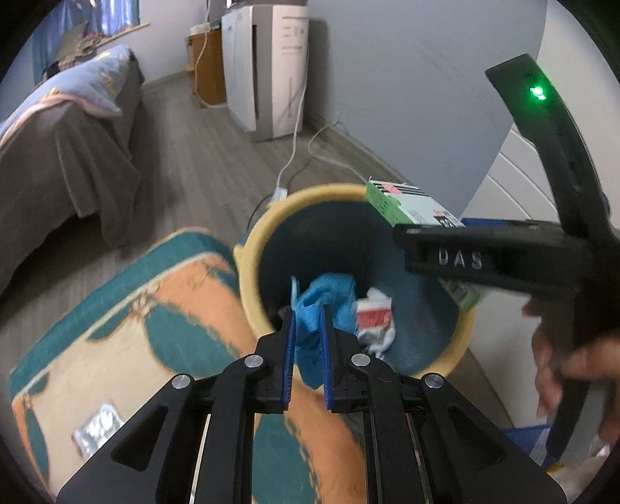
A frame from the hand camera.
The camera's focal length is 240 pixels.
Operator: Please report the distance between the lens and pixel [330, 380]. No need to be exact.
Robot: 7 cm.
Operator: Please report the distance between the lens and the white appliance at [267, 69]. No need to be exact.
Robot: 63 cm.
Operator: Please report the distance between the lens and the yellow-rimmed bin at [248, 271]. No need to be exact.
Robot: 22 cm.
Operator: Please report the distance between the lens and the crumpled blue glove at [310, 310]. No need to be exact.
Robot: 12 cm.
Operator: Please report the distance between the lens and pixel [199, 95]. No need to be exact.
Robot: 106 cm.
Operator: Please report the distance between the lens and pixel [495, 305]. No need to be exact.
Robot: 34 cm.
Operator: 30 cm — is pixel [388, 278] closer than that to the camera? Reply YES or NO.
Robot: NO
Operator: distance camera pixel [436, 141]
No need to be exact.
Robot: Roughly 49 cm.
